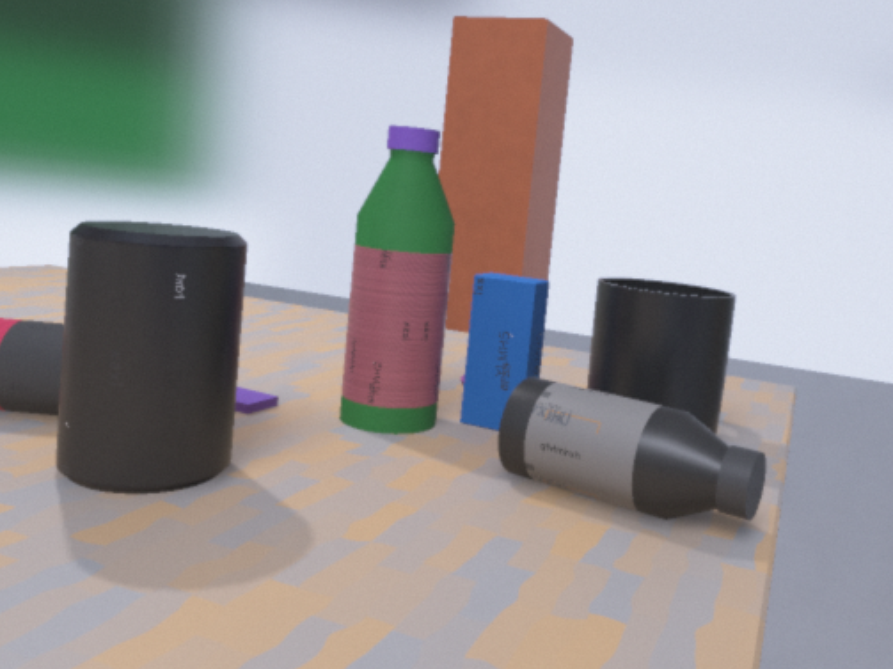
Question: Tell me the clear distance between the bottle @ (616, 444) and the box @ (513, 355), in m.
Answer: 0.046 meters.

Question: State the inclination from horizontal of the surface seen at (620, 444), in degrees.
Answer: 67 deg.

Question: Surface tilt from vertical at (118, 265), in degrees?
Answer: 0 deg.

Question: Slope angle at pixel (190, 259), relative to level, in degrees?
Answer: 90 deg.

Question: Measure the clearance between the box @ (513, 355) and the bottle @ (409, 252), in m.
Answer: 0.015 meters.

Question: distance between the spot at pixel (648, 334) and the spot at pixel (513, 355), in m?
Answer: 0.079 meters.

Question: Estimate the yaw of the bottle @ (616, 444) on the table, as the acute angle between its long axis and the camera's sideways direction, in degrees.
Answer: 36 deg.

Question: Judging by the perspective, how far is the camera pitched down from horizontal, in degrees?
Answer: 10 deg.

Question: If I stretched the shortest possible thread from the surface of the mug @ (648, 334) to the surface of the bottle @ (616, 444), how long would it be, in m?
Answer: 0.055 meters.

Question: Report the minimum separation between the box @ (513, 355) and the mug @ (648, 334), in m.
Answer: 0.029 meters.

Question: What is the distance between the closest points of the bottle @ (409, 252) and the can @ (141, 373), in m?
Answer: 0.085 meters.

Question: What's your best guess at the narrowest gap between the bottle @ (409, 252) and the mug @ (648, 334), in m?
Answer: 0.090 meters.

